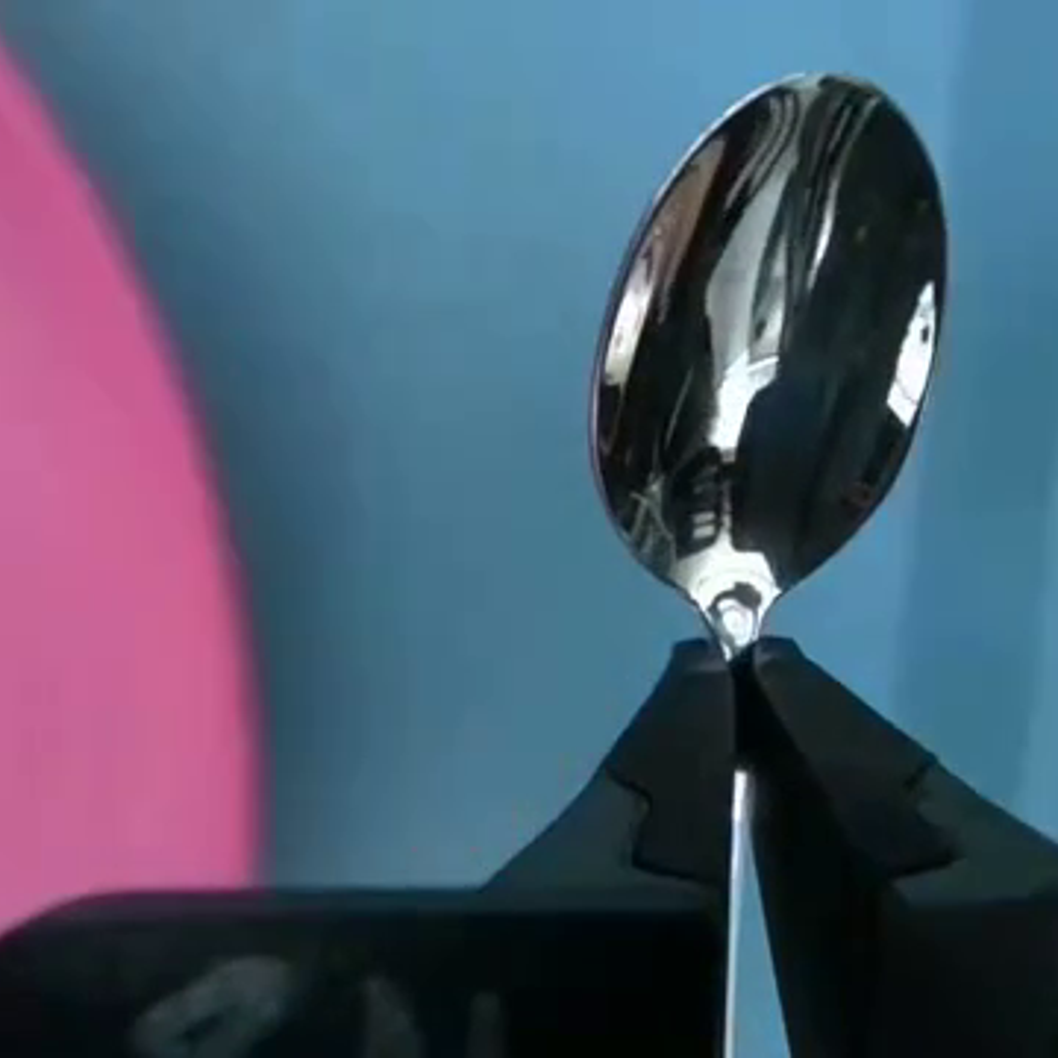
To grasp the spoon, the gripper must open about 0.035 meters.
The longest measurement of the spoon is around 0.057 meters.
